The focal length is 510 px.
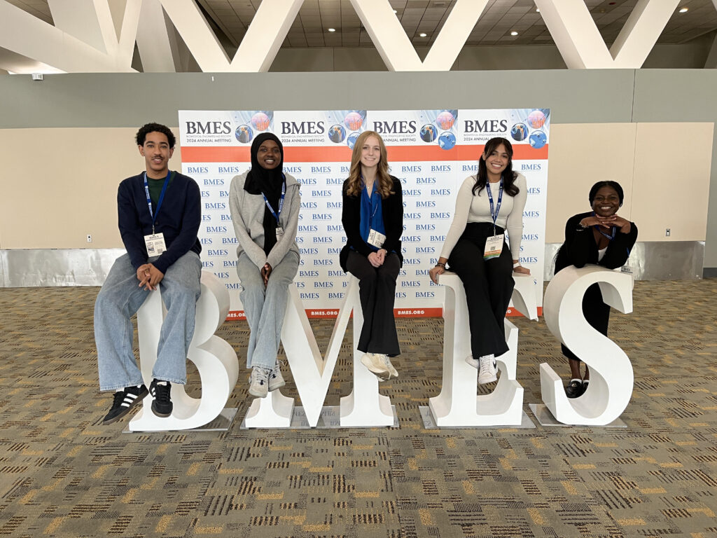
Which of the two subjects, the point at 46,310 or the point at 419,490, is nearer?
the point at 419,490

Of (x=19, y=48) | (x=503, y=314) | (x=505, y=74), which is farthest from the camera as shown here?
(x=505, y=74)

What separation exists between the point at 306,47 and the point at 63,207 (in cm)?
727

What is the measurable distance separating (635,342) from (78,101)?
6.66 meters

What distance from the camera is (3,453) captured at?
2.55 meters

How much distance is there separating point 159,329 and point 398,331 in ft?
8.19

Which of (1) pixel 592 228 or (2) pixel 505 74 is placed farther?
(2) pixel 505 74

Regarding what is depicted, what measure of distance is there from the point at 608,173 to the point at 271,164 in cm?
528

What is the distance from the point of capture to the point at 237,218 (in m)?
2.97

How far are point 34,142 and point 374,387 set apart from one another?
5874 mm

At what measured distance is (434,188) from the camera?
16.7 ft

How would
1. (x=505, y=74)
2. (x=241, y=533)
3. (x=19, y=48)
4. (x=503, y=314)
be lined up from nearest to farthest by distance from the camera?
(x=241, y=533)
(x=503, y=314)
(x=19, y=48)
(x=505, y=74)

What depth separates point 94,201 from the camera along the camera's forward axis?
6.46 metres

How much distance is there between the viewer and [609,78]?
6250 millimetres

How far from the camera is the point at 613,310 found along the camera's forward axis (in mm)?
5328

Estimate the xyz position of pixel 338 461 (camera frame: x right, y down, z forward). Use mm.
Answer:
(-97, 942, 2475)

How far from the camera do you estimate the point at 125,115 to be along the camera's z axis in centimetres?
621

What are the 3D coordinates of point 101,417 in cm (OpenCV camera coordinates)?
(-152, 87, 299)

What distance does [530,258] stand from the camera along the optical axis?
5160mm

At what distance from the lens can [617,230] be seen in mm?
2875

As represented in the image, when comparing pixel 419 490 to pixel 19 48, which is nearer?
pixel 419 490

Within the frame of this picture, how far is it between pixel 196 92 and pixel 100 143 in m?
1.42

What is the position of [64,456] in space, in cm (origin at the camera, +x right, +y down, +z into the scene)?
(-147, 94, 253)
